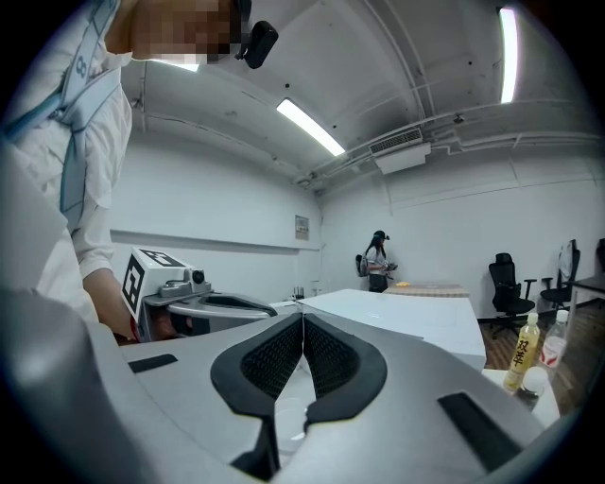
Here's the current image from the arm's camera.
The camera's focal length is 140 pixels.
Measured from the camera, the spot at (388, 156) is 74.8 in away.
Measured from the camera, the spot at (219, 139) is 72.3 in away.
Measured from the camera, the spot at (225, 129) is 65.3 in away.
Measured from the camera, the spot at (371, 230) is 107.1 in away.
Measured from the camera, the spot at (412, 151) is 66.5 in away.
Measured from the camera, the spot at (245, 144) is 74.4 in away.
